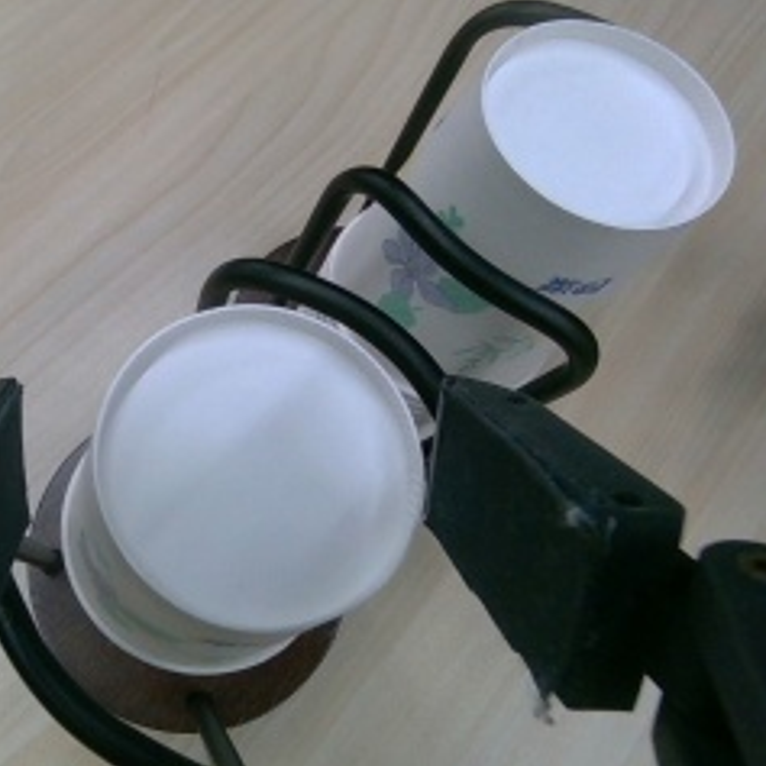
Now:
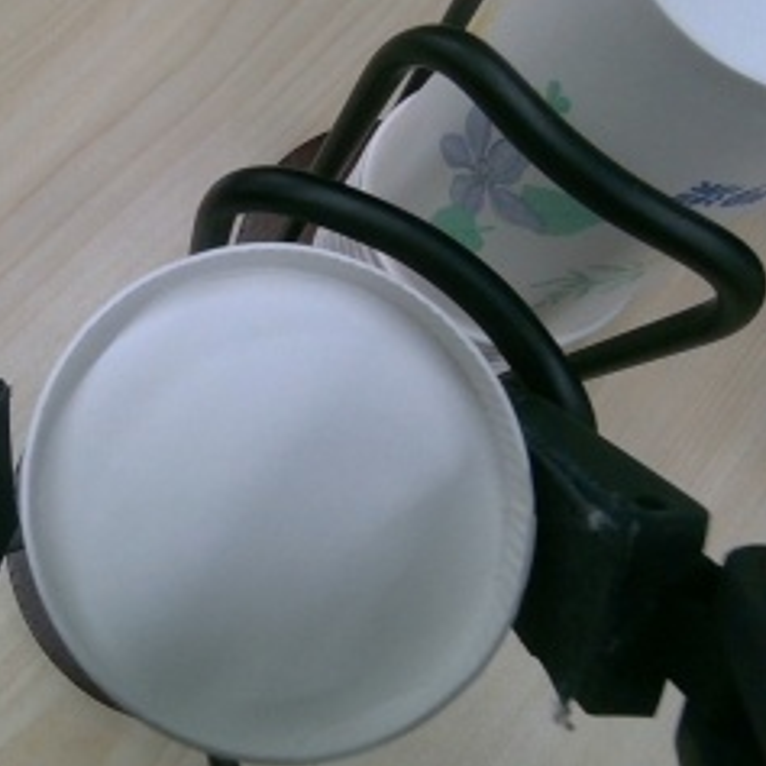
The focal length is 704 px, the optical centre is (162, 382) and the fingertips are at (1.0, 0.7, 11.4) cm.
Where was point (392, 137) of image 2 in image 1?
[349, 241]
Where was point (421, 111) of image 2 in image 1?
[369, 223]
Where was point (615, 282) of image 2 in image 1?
[516, 351]
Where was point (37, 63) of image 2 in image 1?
[65, 173]
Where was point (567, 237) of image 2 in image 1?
[472, 315]
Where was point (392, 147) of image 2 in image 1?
[349, 248]
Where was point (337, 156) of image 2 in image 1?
[305, 254]
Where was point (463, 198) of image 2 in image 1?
[400, 286]
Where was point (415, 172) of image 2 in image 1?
[366, 267]
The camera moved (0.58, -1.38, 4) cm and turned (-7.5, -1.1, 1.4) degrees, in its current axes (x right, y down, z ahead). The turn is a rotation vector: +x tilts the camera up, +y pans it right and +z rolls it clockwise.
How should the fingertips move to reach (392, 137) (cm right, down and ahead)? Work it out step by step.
Same point in image 1: (349, 241)
Lens distortion: small
With the camera's turn undone = (349, 241) rotated by (7.5, 1.1, -1.4) degrees = (366, 136)
Disparity in x = 366 - 392 = -26 px
Pixels from centre = 366 - 162 = 204 px
Depth = (focal length · move right - pixels from centre · move ahead) / disparity = (704 · 0.58 - 204 · 4) / (-26) = (408.32 - 816) / (-26) = -407.68 / (-26) = 15.7 cm
Right of the camera = (x - centre x) · depth / focal length = (392 - 162) · 15.7 / 704 = 5.1 cm
Down from the camera = (y - centre y) · depth / focal length = (137 - 382) · 15.7 / 704 = -5.5 cm
From the fingertips = (right, down, depth) - fingertips = (5.1, -5.5, 15.7) - (1.0, 0.7, 11.4) = (4.1, -6.2, 4.3) cm
Would closing now pinch that exact spot? no
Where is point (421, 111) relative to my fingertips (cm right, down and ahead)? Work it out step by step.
Same point in image 1: (369, 223)
Lens distortion: small
With the camera's turn undone = (369, 223) rotated by (7.5, 1.1, -1.4) degrees = (387, 116)
Disparity in x = 387 - 421 = -34 px
Pixels from centre = 387 - 162 = 225 px
Depth = (focal length · move right - pixels from centre · move ahead) / disparity = (704 · 0.58 - 225 · 4) / (-34) = (408.32 - 900) / (-34) = -491.68 / (-34) = 14.5 cm
Right of the camera = (x - centre x) · depth / focal length = (421 - 162) · 14.5 / 704 = 5.3 cm
Down from the camera = (y - centre y) · depth / focal length = (111 - 382) · 14.5 / 704 = -5.6 cm
From the fingertips = (right, down, depth) - fingertips = (5.3, -5.6, 14.5) - (1.0, 0.7, 11.4) = (4.3, -6.3, 3.1) cm
Would closing now pinch that exact spot? no
